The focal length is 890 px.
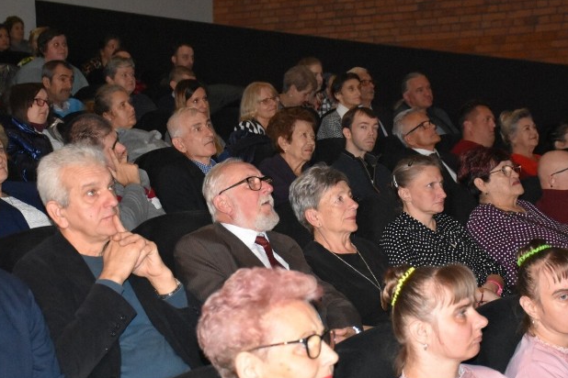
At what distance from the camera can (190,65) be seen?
8119mm

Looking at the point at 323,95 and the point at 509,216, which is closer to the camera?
the point at 509,216

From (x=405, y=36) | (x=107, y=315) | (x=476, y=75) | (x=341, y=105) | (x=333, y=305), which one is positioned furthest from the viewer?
(x=405, y=36)

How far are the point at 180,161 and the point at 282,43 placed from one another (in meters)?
4.55

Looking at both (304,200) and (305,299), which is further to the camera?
(304,200)

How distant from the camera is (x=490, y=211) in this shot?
13.7ft

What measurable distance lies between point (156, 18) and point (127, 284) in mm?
6698

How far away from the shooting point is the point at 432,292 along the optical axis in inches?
91.9

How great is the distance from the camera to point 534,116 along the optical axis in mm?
7669

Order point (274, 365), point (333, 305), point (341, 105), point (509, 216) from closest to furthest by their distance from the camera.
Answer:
point (274, 365) → point (333, 305) → point (509, 216) → point (341, 105)

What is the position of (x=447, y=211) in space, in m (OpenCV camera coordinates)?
(0.81, 0.11, 4.47)

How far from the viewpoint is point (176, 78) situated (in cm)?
669

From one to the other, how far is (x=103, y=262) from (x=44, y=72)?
3.61m

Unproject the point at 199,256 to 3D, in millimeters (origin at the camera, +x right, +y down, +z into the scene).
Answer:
(-288, 231, 3039)

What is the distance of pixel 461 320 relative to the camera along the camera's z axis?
2.31m

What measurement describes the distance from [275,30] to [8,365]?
25.8 ft

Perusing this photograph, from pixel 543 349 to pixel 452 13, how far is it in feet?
23.1

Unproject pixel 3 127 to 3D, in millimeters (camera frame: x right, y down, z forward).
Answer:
(-1313, -286, 4144)

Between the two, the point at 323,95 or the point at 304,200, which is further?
the point at 323,95

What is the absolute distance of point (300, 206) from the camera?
3664mm

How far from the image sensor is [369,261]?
3.66 m

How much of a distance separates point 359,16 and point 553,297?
24.6 feet

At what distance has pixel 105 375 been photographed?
239 centimetres
